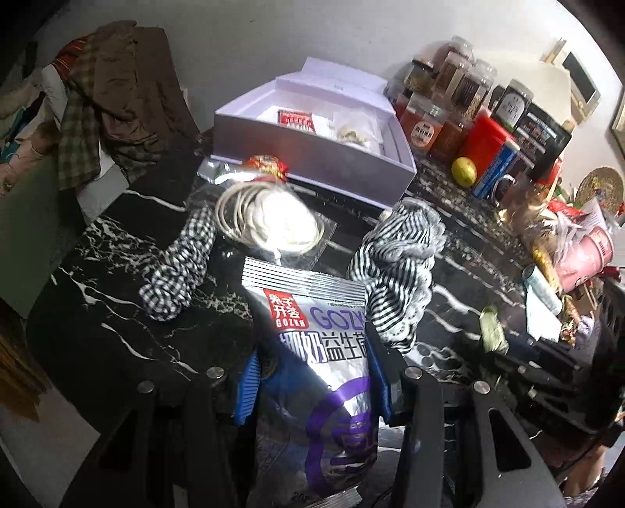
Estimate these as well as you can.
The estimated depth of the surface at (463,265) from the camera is 24.7 cm.
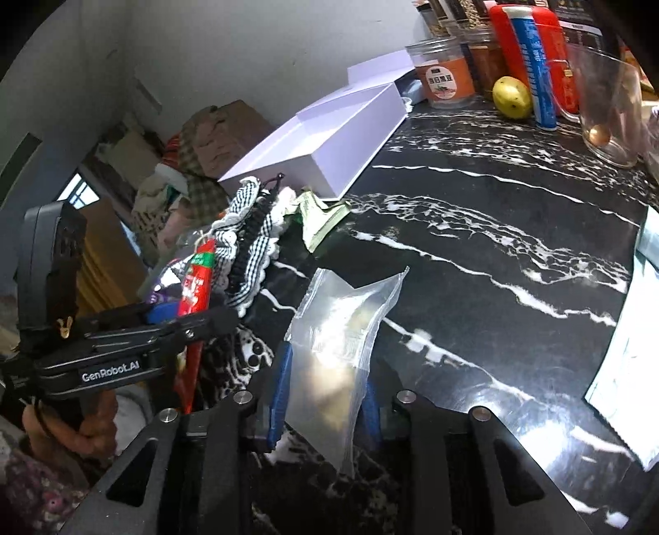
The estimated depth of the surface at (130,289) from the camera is 89.1 cm.
